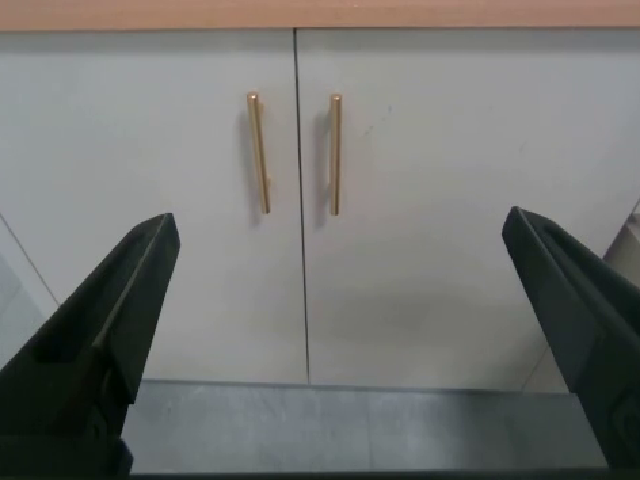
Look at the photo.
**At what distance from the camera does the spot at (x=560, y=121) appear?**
41.3 centimeters

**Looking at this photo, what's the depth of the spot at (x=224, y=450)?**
78.2 centimeters

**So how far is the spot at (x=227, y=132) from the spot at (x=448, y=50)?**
20.9 centimeters

